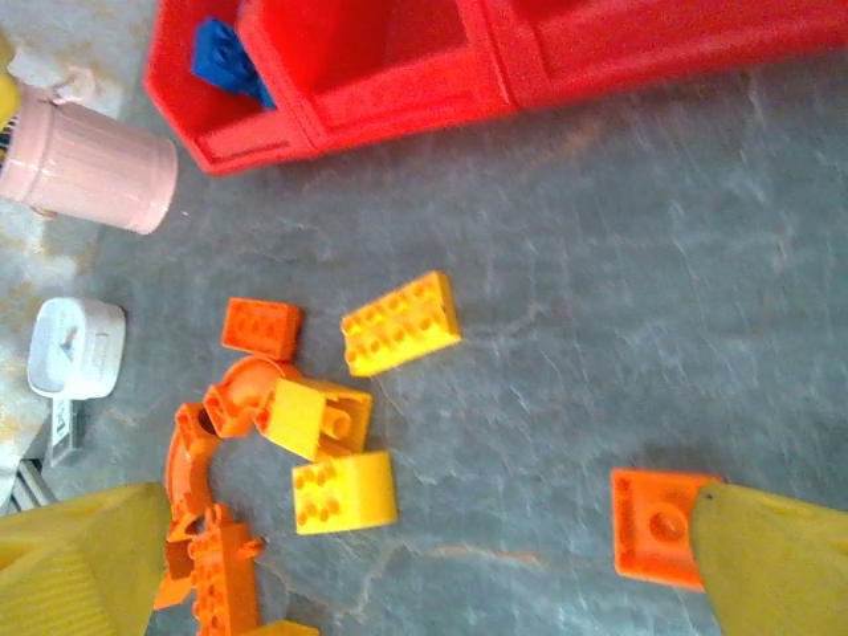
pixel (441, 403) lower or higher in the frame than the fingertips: higher
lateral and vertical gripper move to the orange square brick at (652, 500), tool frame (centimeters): right 7.0, down 5.1
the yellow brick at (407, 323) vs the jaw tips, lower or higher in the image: higher
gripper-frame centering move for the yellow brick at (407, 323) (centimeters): left 1.1, down 3.7
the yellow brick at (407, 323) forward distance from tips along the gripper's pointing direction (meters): 0.146
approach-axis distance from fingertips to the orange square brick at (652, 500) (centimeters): 5.2
